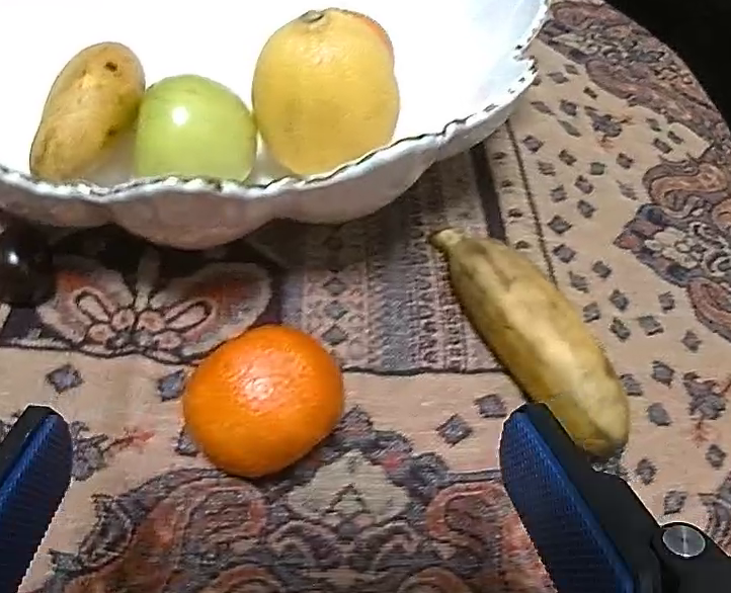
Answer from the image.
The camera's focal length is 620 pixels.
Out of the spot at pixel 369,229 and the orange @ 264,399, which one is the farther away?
the spot at pixel 369,229
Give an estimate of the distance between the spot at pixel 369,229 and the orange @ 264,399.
10.5cm
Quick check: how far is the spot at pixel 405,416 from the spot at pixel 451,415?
1.5cm
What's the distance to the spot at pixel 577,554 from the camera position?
8.6cm
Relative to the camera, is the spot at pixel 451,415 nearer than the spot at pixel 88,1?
yes
